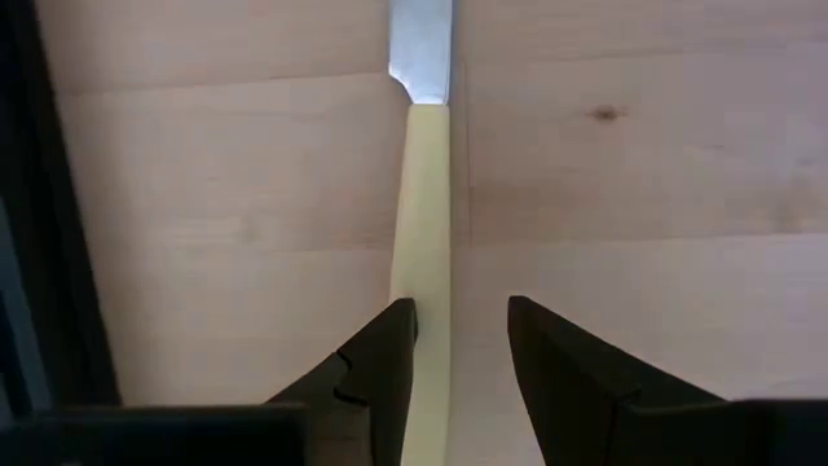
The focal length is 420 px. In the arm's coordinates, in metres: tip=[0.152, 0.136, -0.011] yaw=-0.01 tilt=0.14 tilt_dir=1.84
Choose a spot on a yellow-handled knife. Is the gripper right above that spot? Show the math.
Yellow-handled knife: pixel (424, 193)
Spot straight below the gripper: (456, 310)
Offset right in the picture ≈ -0.007 m
Offset up in the picture ≈ 0.030 m
Picture right, in the arm's axes = (cos(yaw), sin(yaw)) = (cos(-0.01), sin(-0.01)) = (1.000, -0.010)
Picture up, in the arm's axes = (-sin(yaw), cos(yaw)) = (0.010, 1.000)
Move = offset right × picture right + offset up × picture up = -0.007 × (1.000, -0.010) + 0.030 × (0.010, 1.000) = (-0.007, 0.030) m
New position = tip + move = (0.152, 0.136) + (-0.007, 0.030) = (0.145, 0.166) m
Length of the move = √((-0.007)² + 0.030²) = 0.031 m
Lined up (within 0.02 m)? 0.031 ≥ 0.02, so no
